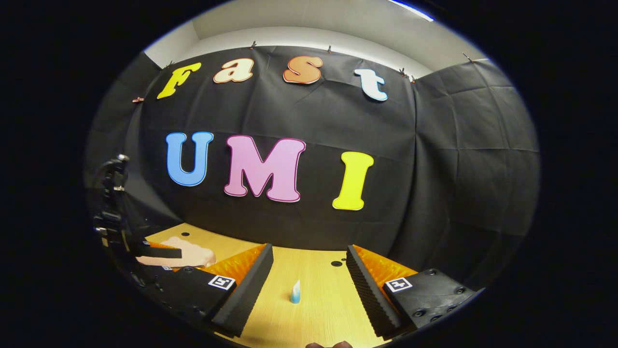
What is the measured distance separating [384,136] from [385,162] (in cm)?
14.5

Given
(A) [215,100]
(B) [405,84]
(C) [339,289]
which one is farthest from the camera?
(B) [405,84]

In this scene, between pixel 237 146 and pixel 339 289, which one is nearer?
pixel 339 289

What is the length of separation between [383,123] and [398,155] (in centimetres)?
19.8

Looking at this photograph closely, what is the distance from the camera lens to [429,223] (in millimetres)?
578

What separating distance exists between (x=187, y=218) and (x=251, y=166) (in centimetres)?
59.2

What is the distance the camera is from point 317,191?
67.5 cm

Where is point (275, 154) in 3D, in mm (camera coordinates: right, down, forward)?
(-146, -114, 637)

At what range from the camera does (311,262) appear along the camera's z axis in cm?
61.4

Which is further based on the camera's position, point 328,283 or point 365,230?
point 365,230

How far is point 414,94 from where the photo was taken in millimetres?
681

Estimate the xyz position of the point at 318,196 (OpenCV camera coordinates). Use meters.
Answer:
(0.038, 0.094, 0.679)

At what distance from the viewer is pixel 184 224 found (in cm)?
69.1

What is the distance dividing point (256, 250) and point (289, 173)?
1.764 ft

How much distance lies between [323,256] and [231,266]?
700 millimetres

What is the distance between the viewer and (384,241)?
28.99 inches

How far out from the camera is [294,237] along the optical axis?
707mm

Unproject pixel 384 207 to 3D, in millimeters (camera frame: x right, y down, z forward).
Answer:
(379, 166, 709)

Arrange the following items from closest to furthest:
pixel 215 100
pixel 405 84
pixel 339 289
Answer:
pixel 339 289 < pixel 215 100 < pixel 405 84

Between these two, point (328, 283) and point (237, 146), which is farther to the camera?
point (237, 146)

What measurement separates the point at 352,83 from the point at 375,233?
0.903 metres

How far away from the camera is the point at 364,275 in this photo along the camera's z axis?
0.274ft

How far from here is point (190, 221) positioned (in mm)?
688
